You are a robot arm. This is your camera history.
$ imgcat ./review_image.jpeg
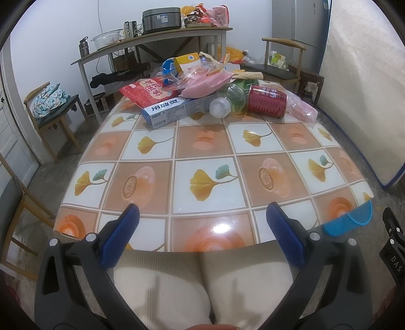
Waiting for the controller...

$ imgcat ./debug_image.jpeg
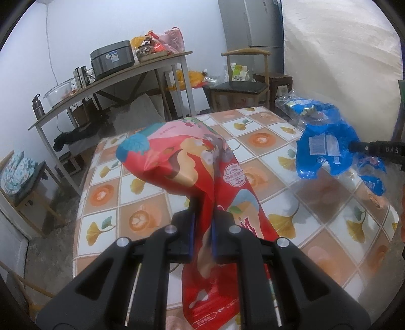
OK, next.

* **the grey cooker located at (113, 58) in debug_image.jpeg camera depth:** 24.9 inches.
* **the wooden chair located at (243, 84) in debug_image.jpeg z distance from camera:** 45.5 inches.
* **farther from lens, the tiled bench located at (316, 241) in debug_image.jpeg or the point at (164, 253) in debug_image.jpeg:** The tiled bench located at (316, 241) in debug_image.jpeg.
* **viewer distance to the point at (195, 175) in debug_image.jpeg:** 3.6 inches.
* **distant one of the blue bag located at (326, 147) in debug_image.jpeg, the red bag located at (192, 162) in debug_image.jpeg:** The blue bag.
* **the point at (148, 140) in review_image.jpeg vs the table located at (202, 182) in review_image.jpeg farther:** The point at (148, 140) in review_image.jpeg.
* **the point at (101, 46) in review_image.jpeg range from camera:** 30.4 inches.
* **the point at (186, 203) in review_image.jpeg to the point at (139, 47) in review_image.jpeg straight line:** 87.9 inches.
